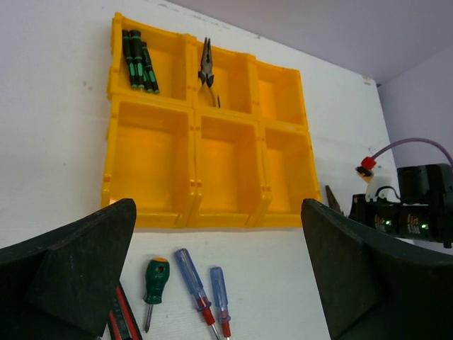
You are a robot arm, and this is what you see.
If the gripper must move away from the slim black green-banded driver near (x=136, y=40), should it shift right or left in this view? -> right
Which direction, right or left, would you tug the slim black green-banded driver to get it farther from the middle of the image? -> left
